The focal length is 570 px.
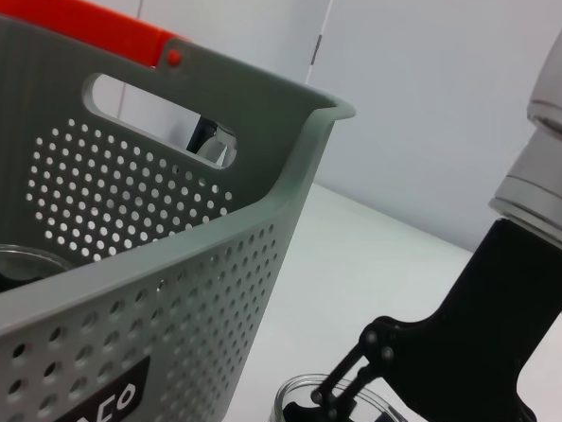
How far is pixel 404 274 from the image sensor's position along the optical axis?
63.0 cm

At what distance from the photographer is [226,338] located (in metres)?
0.253

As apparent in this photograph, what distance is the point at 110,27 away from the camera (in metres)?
0.353

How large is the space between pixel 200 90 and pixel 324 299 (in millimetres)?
251

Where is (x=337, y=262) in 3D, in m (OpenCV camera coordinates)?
(0.059, 0.054, 0.605)

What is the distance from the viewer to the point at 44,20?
1.192ft

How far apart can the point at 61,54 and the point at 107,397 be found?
0.864ft

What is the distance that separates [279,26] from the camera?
0.712 metres

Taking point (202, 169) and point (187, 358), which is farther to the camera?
point (202, 169)

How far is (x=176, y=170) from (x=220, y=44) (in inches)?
11.76

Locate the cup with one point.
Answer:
(309, 419)

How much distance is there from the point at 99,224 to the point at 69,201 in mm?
27

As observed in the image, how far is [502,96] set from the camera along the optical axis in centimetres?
75.6

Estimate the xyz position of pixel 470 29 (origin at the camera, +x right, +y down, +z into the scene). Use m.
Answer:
(0.243, -0.233, 0.752)

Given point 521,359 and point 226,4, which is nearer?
point 521,359

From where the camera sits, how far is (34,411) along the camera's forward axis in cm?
14.2

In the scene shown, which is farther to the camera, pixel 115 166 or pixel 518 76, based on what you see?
pixel 518 76

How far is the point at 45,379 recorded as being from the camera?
0.464 ft
